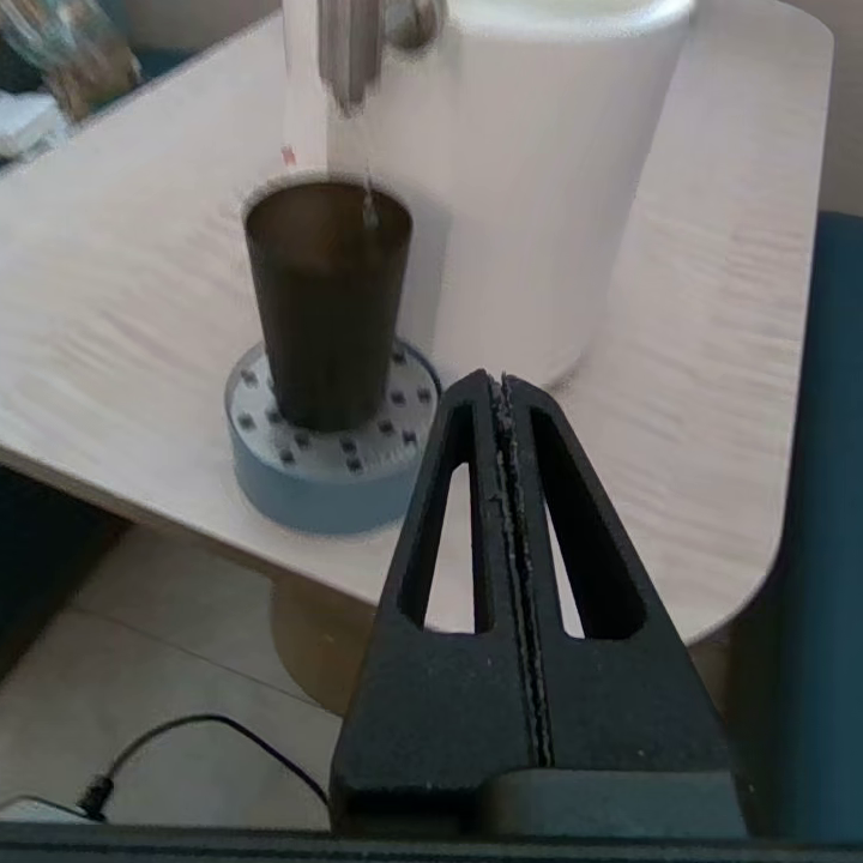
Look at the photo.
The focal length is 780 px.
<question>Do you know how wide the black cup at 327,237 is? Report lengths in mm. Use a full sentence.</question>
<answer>The black cup at 327,237 is roughly 65 mm across.</answer>
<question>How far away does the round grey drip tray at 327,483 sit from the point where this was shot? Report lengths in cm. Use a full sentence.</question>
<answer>In this image, the depth of the round grey drip tray at 327,483 is roughly 39.6 cm.</answer>
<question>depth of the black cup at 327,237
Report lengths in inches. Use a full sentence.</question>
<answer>Seen from the camera, the black cup at 327,237 lies at a depth of 14.6 in.</answer>
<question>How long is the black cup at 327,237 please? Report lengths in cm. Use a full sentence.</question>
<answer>In the real world, the longest dimension of the black cup at 327,237 is about 12.5 cm.</answer>
